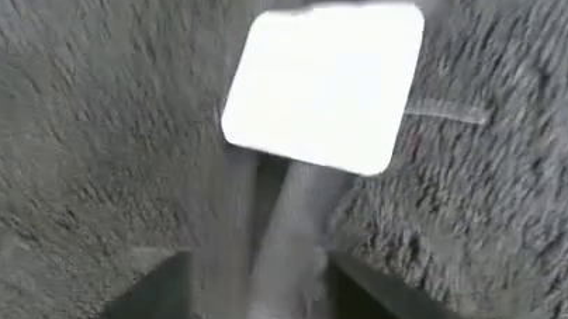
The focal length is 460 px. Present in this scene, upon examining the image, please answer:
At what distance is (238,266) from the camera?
0.409ft

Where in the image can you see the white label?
(325, 86)

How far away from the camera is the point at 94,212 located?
11.9 centimetres

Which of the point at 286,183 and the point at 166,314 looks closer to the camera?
the point at 166,314

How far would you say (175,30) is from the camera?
120 mm

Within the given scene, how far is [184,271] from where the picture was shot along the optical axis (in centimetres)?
8.9

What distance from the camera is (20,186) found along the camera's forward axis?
4.52 inches

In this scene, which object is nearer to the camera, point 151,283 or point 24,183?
point 151,283

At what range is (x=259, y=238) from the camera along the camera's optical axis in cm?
12.4

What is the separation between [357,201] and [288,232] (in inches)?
0.80

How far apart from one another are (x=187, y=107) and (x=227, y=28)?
2.3 cm

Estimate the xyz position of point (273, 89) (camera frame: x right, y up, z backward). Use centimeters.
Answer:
(-0.3, 1.7, -11.6)

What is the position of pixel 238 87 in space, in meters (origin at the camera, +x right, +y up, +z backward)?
(-0.012, 0.019, -0.120)

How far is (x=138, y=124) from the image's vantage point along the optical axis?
120 mm

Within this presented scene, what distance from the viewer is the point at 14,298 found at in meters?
0.12

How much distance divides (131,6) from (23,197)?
59 millimetres
